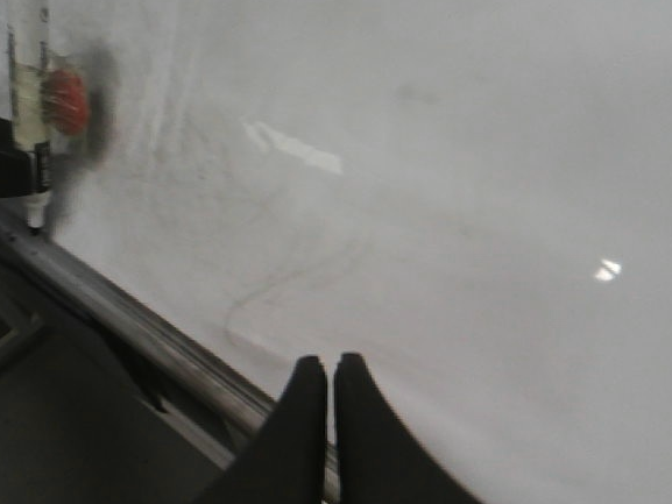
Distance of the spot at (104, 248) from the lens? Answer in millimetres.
285 millimetres.
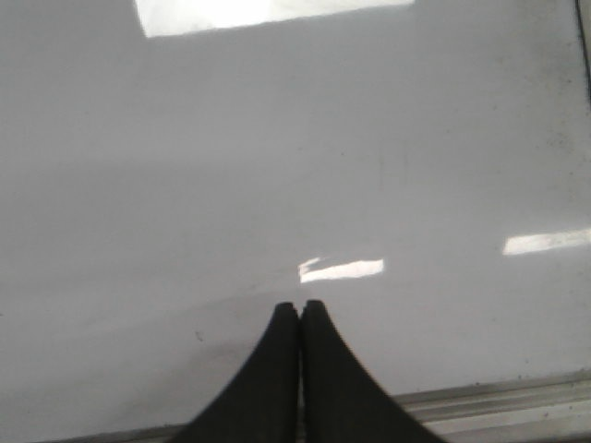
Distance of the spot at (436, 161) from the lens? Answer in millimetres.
149 millimetres.
